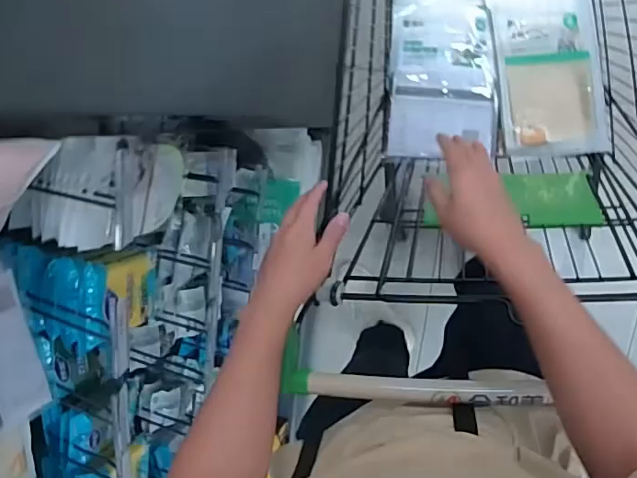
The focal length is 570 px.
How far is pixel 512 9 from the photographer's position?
90.7cm

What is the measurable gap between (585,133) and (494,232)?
52.2 cm

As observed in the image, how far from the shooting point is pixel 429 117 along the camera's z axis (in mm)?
952

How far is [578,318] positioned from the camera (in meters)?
0.448

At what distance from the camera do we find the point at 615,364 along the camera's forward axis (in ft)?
1.365

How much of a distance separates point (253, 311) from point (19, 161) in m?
0.306

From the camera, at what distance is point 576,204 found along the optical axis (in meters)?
0.790

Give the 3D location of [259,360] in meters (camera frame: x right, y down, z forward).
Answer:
(-0.057, 0.120, 0.546)

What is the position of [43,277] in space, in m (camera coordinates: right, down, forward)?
(-0.416, 0.070, 0.788)

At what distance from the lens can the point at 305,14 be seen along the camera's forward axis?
3.562 ft

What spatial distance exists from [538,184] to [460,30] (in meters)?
0.324

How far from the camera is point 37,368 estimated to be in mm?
636

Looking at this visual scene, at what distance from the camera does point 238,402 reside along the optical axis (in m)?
0.517

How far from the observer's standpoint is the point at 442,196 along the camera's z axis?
0.564 meters

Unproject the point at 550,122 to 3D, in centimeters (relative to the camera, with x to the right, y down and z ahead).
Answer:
(40.9, -19.4, 91.7)
